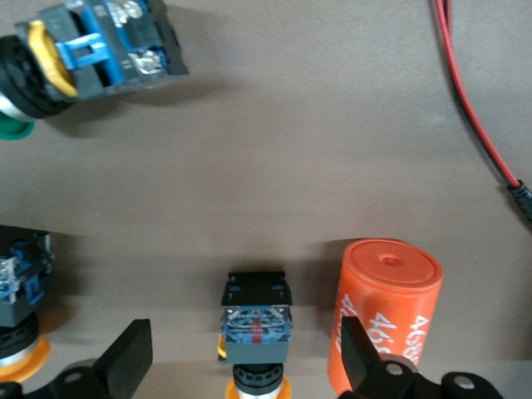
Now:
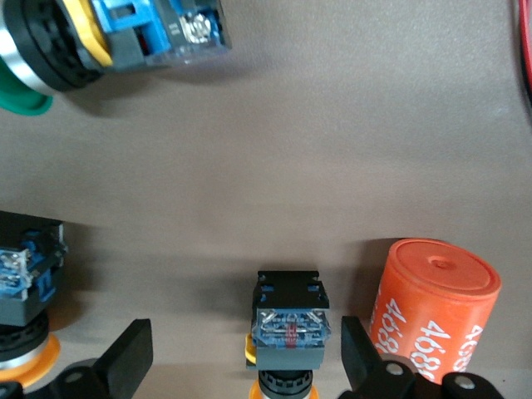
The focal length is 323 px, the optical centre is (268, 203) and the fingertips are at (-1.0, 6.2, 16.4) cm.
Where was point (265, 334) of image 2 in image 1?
[232, 330]
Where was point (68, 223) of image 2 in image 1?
[54, 233]
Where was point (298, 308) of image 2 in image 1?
[262, 305]
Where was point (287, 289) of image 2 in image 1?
[252, 288]
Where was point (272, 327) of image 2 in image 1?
[238, 323]
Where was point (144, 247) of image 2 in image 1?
[124, 253]
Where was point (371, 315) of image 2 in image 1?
[334, 311]
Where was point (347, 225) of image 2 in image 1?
[306, 228]
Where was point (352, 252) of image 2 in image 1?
[314, 253]
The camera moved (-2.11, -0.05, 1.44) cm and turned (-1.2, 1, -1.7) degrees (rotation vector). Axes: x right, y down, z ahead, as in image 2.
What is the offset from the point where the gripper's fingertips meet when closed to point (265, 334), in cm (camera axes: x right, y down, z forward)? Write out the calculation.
Match in image 1: (232, 330)
Lens distortion: small
Corrected for the turn = (232, 330) rotated by (1.2, -1, 1.7) degrees = (223, 321)
Parallax in x = 223 − 265 = -42 px
Pixels from centre = 223 − 268 = -45 px
Depth = (focal length × move right − pixels from centre × move ahead) ÷ parallax = (323 × (-2.11) − (-45) × 1.44) ÷ (-42) = (-681.53 − (-64.8)) ÷ (-42) = -616.73 ÷ (-42) = 14.7 cm
Right of the camera = (x − centre x) × depth ÷ focal length = (265 − 268) × 14.7 ÷ 323 = -0.1 cm
Down from the camera = (y − centre y) × depth ÷ focal length = (334 − 203) × 14.7 ÷ 323 = 6.0 cm
From the fingertips = (right, down, depth) − fingertips = (-0.1, 6.0, 14.7) − (-1.0, 6.2, 16.4) = (0.9, -0.2, -1.7) cm
Between the fingers? yes
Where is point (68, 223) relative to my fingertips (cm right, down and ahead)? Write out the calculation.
Match in image 1: (54, 233)
Lens distortion: small
Corrected for the turn = (54, 233) rotated by (1.2, -1, 1.7) degrees = (45, 220)
Parallax in x = 45 − 68 = -23 px
Pixels from centre = 45 − 268 = -223 px
Depth = (focal length × move right − pixels from centre × move ahead) ÷ parallax = (323 × (-2.11) − (-223) × 1.44) ÷ (-23) = (-681.53 − (-321.12)) ÷ (-23) = -360.41 ÷ (-23) = 15.7 cm
Right of the camera = (x − centre x) × depth ÷ focal length = (68 − 268) × 15.7 ÷ 323 = -9.7 cm
Down from the camera = (y − centre y) × depth ÷ focal length = (223 − 203) × 15.7 ÷ 323 = 1.0 cm
From the fingertips = (right, down, depth) − fingertips = (-9.7, 1.0, 15.7) − (-1.0, 6.2, 16.4) = (-8.7, -5.2, -0.7) cm
Between the fingers? no
